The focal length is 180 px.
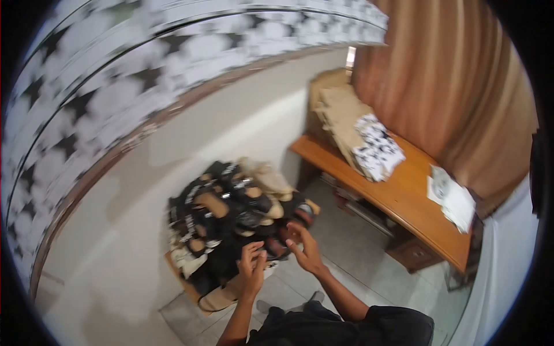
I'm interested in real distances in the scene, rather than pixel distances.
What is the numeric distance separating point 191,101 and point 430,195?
1285 mm

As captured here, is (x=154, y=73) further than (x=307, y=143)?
No

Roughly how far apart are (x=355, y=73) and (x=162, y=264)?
1833mm

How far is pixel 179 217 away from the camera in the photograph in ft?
2.112

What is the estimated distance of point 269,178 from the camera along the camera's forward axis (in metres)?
0.747

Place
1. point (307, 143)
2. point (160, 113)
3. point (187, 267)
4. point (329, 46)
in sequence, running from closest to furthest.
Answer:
point (160, 113) < point (329, 46) < point (187, 267) < point (307, 143)

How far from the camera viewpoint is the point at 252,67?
0.257 metres

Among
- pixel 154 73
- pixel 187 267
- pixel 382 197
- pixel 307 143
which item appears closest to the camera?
pixel 154 73

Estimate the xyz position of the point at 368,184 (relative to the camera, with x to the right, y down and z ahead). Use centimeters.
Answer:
(55.3, 6.0, 92.2)

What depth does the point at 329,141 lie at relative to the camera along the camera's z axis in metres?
1.033

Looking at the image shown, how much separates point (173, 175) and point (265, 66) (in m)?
0.578

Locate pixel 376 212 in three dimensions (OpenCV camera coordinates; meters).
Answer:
(0.972, 0.357, 1.423)

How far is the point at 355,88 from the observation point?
119.6cm

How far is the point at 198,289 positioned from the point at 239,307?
0.381 meters

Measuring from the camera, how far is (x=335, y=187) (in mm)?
1653

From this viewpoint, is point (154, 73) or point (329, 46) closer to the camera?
point (154, 73)

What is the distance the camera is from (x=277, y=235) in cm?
74.8

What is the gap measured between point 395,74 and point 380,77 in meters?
0.136

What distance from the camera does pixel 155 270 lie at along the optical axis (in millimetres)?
689

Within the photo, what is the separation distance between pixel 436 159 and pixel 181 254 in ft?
5.994

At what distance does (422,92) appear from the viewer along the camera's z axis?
0.808 m

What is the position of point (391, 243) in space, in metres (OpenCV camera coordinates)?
(1.058, 0.613, 1.227)

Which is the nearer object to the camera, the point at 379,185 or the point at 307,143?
the point at 379,185
